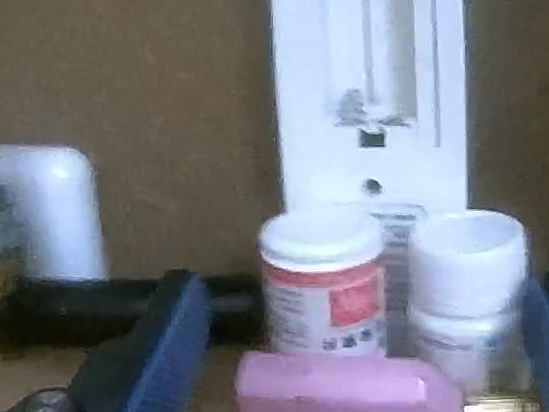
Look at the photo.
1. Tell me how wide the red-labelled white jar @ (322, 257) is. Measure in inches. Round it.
1 inch
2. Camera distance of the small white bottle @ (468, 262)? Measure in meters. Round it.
0.11 meters
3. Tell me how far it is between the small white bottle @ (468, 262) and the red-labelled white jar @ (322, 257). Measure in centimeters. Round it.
3 centimeters
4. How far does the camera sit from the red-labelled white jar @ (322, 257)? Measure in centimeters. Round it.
12 centimeters
